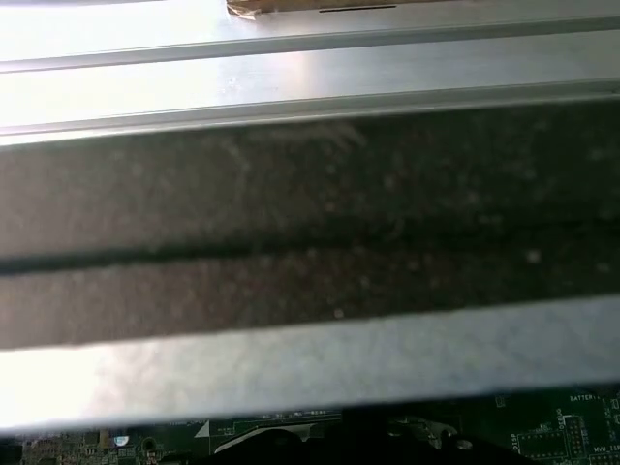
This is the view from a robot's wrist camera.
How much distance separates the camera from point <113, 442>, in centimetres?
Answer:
16.2
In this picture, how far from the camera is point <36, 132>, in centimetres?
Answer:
21.2
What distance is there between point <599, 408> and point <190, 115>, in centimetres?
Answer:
24.3
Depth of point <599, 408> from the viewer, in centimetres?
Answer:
16.5
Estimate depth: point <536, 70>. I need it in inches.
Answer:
8.5
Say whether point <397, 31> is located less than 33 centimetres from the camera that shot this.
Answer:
yes
